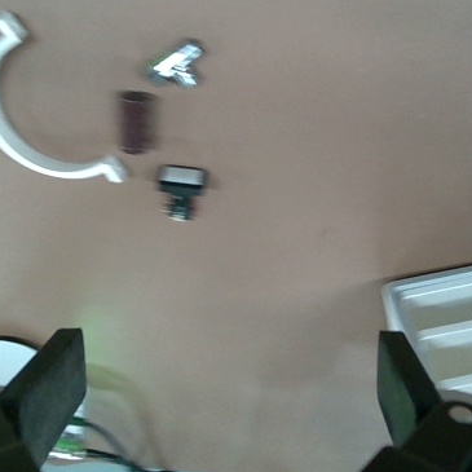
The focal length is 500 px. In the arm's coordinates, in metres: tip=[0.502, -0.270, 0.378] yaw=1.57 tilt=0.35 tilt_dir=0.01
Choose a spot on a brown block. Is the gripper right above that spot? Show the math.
Brown block: pixel (136, 119)
Where the gripper would land: (249, 70)
Error right in the picture ≈ -0.117 m
Error up in the picture ≈ -0.043 m
Picture right, in the arm's axes = (cos(yaw), sin(yaw)) = (cos(1.57), sin(1.57)) = (0.001, 1.000)
Picture up, in the arm's axes = (-sin(yaw), cos(yaw)) = (-1.000, 0.001)
Move = error right × picture right + error up × picture up = -0.117 × (0.001, 1.000) + (-0.043) × (-1.000, 0.001) = (0.043, -0.117) m
New position = tip + move = (0.502, -0.270) + (0.043, -0.117) = (0.545, -0.387) m
Length of the move = √(0.043² + (-0.117)²) = 0.125 m
Lined up (within 0.02 m)? 0.125 ≥ 0.02, so no
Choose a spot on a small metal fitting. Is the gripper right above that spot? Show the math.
Small metal fitting: pixel (179, 64)
Where the gripper would land: (249, 70)
Error right in the picture ≈ -0.068 m
Error up in the picture ≈ 0.013 m
Picture right, in the arm's axes = (cos(yaw), sin(yaw)) = (cos(1.57), sin(1.57)) = (0.001, 1.000)
Picture up, in the arm's axes = (-sin(yaw), cos(yaw)) = (-1.000, 0.001)
Move = error right × picture right + error up × picture up = -0.068 × (0.001, 1.000) + 0.013 × (-1.000, 0.001) = (-0.013, -0.068) m
New position = tip + move = (0.502, -0.270) + (-0.013, -0.068) = (0.489, -0.338) m
Length of the move = √((-0.013)² + (-0.068)²) = 0.069 m
Lined up (within 0.02 m)? 0.069 ≥ 0.02, so no
